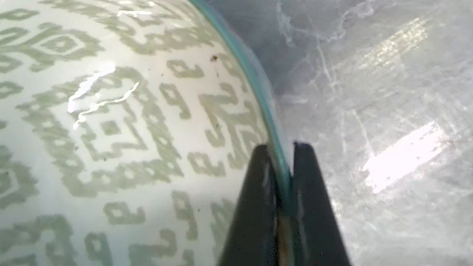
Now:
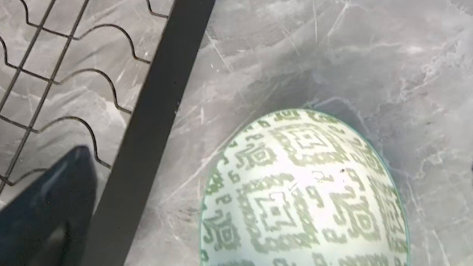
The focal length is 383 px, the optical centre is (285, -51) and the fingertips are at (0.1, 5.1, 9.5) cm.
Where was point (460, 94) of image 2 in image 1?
out of view
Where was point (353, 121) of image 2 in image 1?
out of view
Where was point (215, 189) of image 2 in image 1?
out of view
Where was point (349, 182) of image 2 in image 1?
[227, 77]
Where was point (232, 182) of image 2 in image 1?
out of view
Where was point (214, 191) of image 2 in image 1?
out of view
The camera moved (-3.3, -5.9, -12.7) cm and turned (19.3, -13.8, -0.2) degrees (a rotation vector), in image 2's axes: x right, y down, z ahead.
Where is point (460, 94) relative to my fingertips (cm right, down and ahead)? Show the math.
Match in image 1: out of view, so can't triangulate
Depth ≈ 26.8 cm
Right of the camera ≈ 12.3 cm
Down from the camera ≈ 9.5 cm
From the fingertips = (right, down, depth) − fingertips = (12.3, 9.5, 26.8) − (0.1, 5.1, 9.5) = (12.2, 4.4, 17.3) cm
Is that point where the fingertips would close? no
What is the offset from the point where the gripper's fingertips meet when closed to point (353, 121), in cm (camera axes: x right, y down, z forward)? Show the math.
Match in image 1: out of view, so can't triangulate
Depth ≈ 27.8 cm
Right of the camera ≈ 5.0 cm
Down from the camera ≈ 11.7 cm
From the fingertips = (right, down, depth) − fingertips = (5.0, 11.7, 27.8) − (0.1, 5.1, 9.5) = (4.9, 6.6, 18.3) cm
Is that point where the fingertips would close? no
